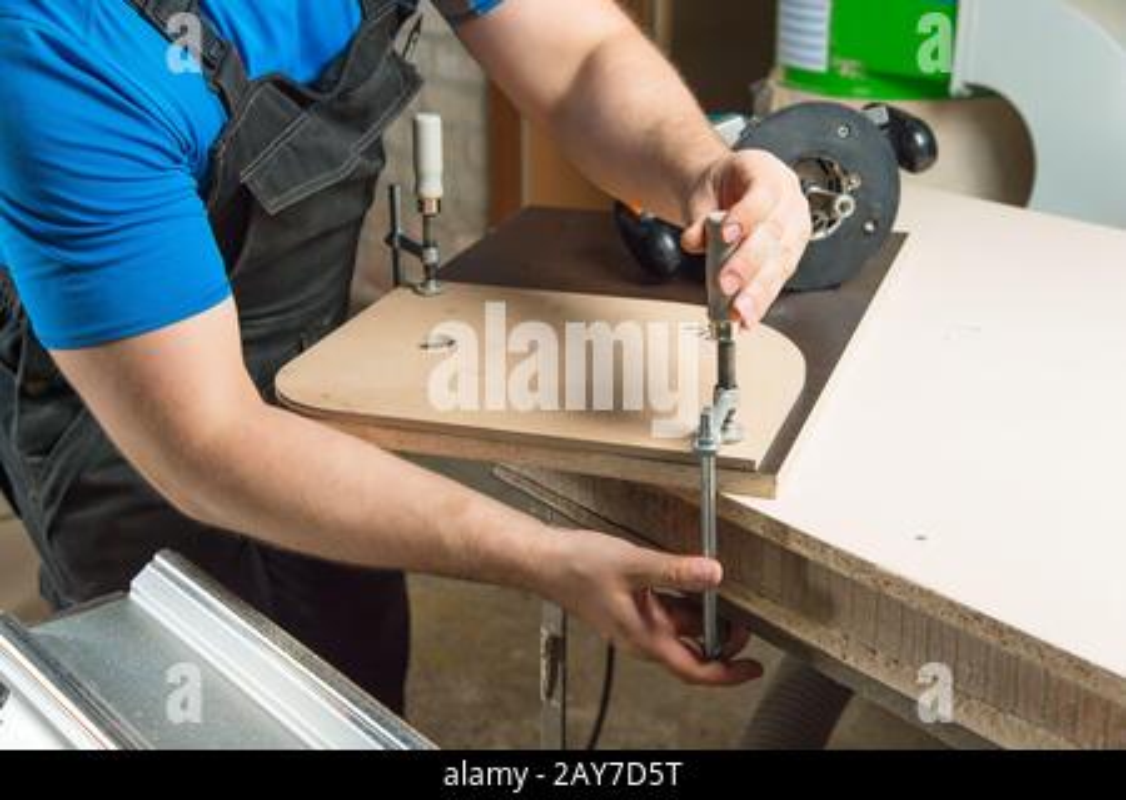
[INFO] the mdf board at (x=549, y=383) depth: 173.6 cm
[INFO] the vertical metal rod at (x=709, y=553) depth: 158.5 cm
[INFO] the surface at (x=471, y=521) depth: 162.4 cm
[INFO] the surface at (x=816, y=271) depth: 193.1 cm
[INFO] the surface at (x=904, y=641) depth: 155.5 cm
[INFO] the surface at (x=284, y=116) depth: 180.2 cm
